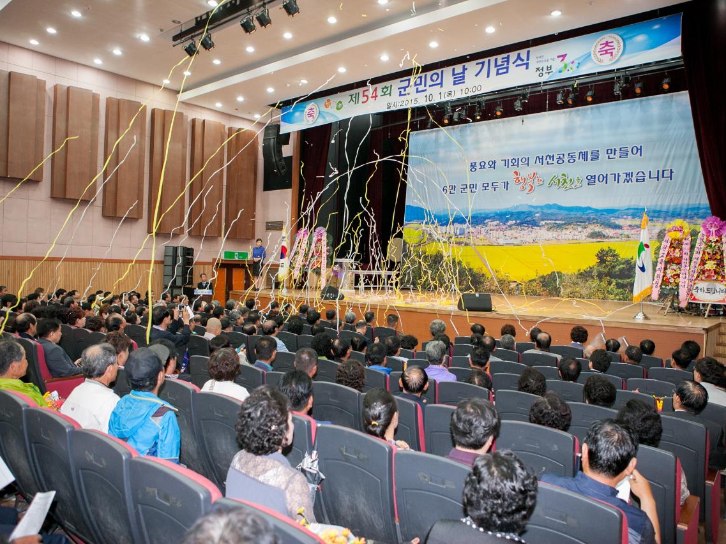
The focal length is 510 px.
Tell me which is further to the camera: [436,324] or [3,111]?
[3,111]

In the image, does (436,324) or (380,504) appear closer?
(380,504)

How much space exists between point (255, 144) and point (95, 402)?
13.5 metres

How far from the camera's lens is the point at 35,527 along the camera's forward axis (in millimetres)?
1435

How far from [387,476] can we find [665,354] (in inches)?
255

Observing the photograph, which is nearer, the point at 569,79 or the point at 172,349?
the point at 172,349

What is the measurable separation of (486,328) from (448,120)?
5.30 m

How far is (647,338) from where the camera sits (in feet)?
23.2

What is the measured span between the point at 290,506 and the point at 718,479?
2.44 m

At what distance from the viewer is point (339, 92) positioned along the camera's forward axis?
12108 millimetres

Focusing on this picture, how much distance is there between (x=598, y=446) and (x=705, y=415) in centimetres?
193

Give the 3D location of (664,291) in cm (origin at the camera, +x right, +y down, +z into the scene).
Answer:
(565, 37, 957)

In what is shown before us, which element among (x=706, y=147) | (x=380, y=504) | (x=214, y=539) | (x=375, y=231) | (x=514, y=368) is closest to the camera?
(x=214, y=539)

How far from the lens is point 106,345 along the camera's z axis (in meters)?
2.71

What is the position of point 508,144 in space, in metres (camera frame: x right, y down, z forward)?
(3.29, -2.89, 11.52)

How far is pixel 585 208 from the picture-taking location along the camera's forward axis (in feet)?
34.6

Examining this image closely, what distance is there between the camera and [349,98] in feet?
35.2

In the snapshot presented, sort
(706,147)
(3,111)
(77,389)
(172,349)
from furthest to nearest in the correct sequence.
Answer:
(3,111), (706,147), (172,349), (77,389)

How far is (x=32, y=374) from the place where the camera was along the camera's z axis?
13.0ft

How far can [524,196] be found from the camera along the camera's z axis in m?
11.3

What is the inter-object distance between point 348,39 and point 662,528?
31.2ft

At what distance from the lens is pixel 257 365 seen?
4.02 m

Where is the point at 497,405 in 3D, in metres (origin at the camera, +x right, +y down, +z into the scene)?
(0.83, 0.83, 3.16)
